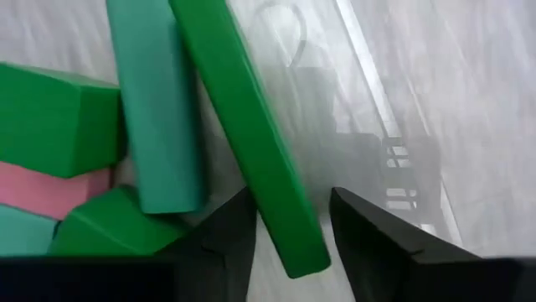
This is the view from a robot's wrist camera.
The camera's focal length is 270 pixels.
lateral gap from the jaws to the green block at pixel (62, 135) (millimetres):
72 to the left
the green block at pixel (62, 135) vertical offset from gripper line, end-effector frame (millimetres):
32 up
